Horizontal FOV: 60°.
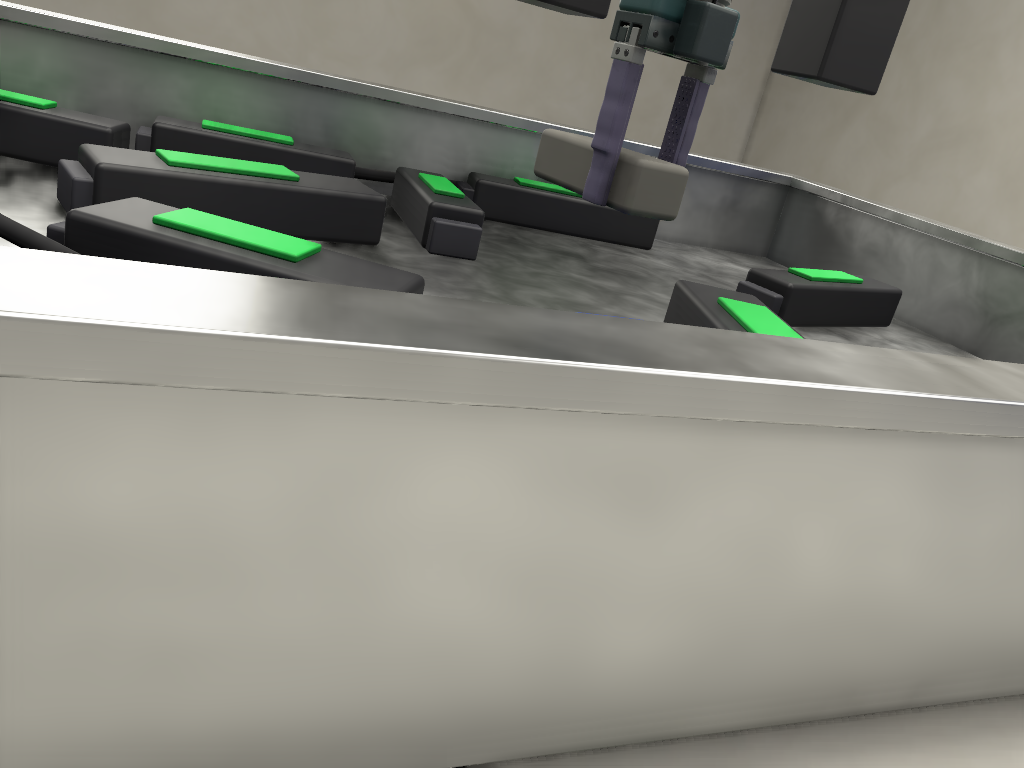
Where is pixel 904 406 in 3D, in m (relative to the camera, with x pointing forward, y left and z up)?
(0.295, -0.131, -0.008)

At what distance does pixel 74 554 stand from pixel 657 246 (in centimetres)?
110.7

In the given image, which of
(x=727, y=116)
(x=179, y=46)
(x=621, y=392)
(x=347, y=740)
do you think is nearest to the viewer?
(x=621, y=392)

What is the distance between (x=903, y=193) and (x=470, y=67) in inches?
87.19

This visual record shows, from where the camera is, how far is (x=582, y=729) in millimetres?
317

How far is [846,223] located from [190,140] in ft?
2.876

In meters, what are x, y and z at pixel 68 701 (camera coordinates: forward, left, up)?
(0.235, 0.118, -0.085)

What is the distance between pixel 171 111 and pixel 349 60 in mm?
3511

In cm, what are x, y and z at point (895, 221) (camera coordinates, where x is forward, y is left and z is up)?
(116.3, -50.6, 21.4)

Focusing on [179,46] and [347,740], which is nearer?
[347,740]

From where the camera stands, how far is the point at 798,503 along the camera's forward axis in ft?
1.018

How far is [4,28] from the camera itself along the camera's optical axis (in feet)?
2.993

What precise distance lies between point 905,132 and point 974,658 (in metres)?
4.389

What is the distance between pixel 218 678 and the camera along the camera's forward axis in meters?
0.250

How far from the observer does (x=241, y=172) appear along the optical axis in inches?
30.54

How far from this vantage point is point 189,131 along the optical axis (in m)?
0.950

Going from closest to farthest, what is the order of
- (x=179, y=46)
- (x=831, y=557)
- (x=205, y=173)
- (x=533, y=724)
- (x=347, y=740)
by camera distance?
(x=347, y=740), (x=533, y=724), (x=831, y=557), (x=205, y=173), (x=179, y=46)

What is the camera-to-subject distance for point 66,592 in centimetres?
22.2

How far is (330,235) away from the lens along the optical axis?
0.828 m

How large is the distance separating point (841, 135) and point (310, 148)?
165.63 inches

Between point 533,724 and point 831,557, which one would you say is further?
point 831,557

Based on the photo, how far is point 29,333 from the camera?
0.184m

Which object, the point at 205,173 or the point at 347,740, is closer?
the point at 347,740
